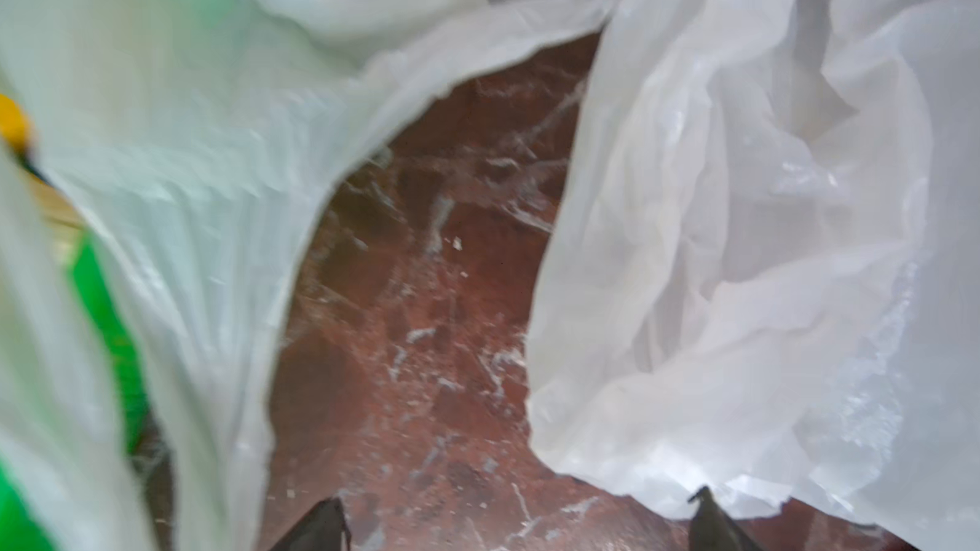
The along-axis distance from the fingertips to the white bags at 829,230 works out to 78 millimetres.
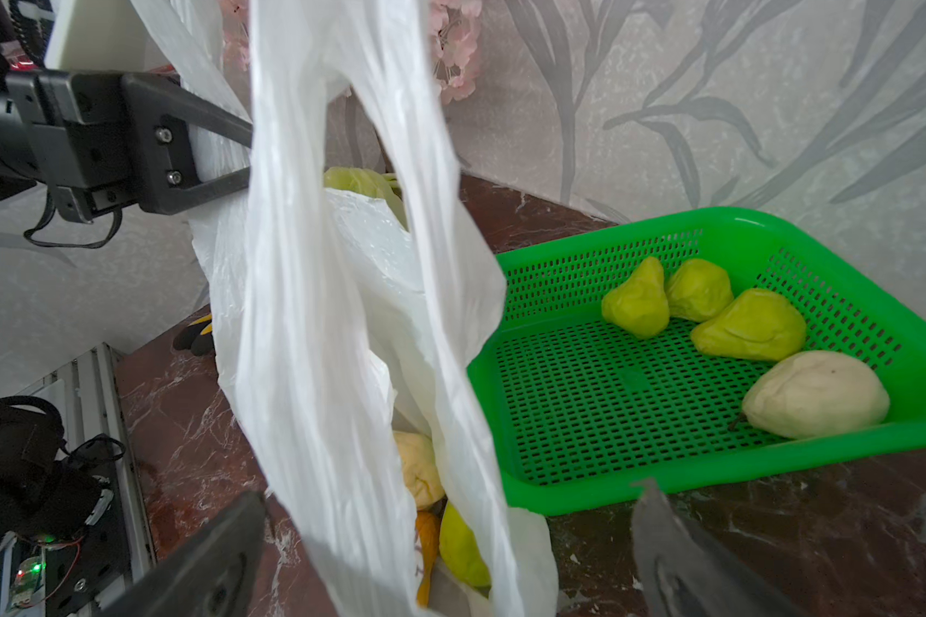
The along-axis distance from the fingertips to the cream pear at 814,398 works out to 174 millimetres.
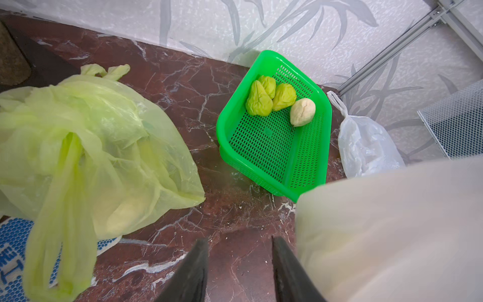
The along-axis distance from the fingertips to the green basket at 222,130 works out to 235 millimetres.
